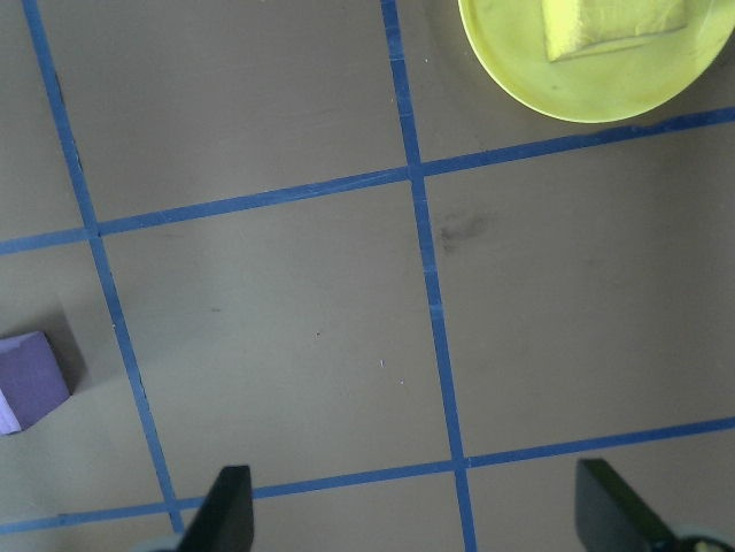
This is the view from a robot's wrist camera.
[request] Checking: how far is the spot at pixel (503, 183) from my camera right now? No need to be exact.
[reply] Approx. 39 cm.
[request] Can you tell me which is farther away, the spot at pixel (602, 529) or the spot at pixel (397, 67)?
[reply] The spot at pixel (397, 67).
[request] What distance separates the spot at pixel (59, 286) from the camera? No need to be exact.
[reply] Approx. 41 cm.
